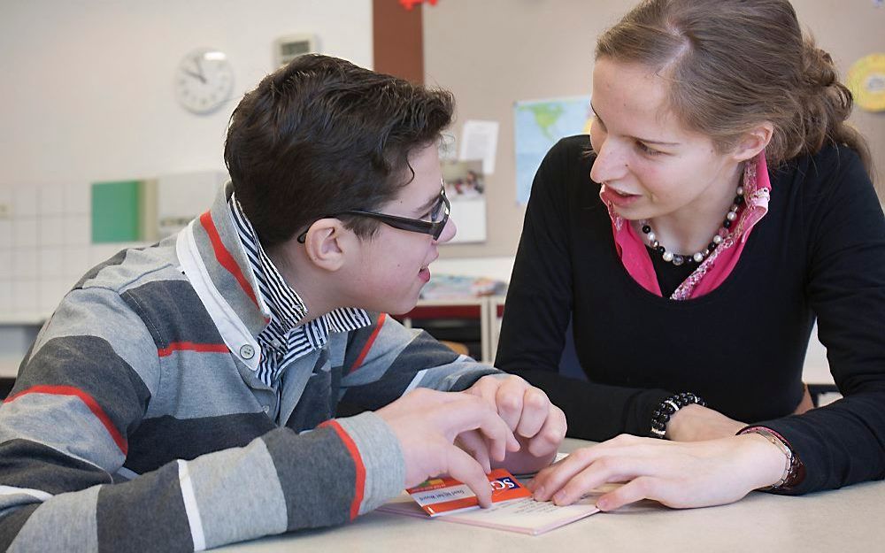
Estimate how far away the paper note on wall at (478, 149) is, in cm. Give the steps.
Opposite edges: (484, 120), (484, 175)
True span ≈ 28.1 cm
Span in the image = 175 − 120 = 55 px
Focal length ≈ 890 px
Depth = focal length × true span ÷ span in the image = 890 × 28.1 ÷ 55 = 454.7 cm
